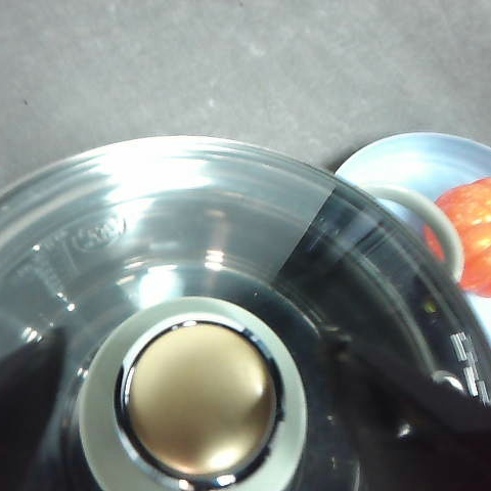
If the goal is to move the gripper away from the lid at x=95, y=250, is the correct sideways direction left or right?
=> Right
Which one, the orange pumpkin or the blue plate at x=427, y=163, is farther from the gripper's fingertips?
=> The blue plate
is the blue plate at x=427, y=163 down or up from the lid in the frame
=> Up
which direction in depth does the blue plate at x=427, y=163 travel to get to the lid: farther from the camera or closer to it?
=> Closer
